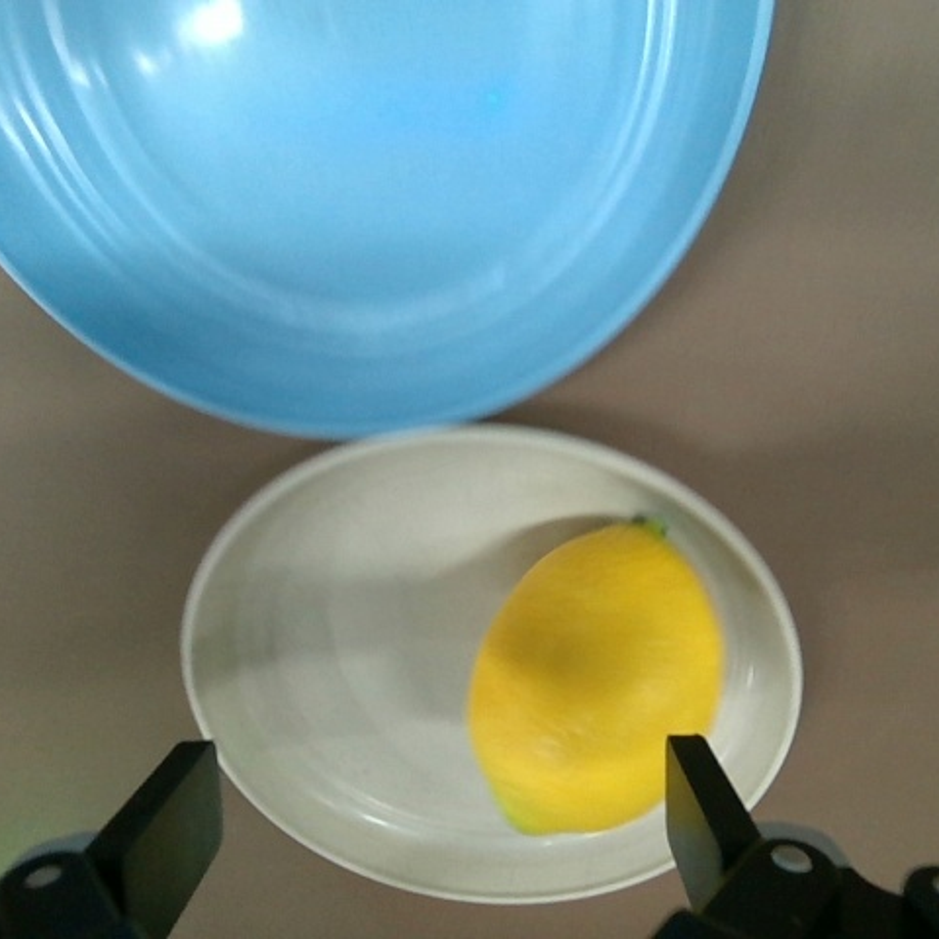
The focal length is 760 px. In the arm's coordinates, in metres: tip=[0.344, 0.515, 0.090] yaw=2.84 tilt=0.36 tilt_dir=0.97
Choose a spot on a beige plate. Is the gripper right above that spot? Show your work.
Beige plate: pixel (335, 668)
Spot straight below the gripper: (482, 567)
Error right in the image ≈ -0.051 m
Error up in the image ≈ -0.045 m
Image right, in the arm's axes = (cos(yaw), sin(yaw)) = (cos(2.84), sin(2.84)) = (-0.955, 0.297)
Image up, in the arm's axes = (-sin(yaw), cos(yaw)) = (-0.297, -0.955)
Move = error right * image right + error up * image up = -0.051 * (-0.955, 0.297) + (-0.045) * (-0.297, -0.955) = (0.062, 0.028) m
Target = tip + move = (0.344, 0.515) + (0.062, 0.028) = (0.406, 0.543) m
Distance to move = sqrt(0.062^2 + 0.028^2) = 0.068 m
Lined up (within 0.02 m)? 0.068 >= 0.02, so no
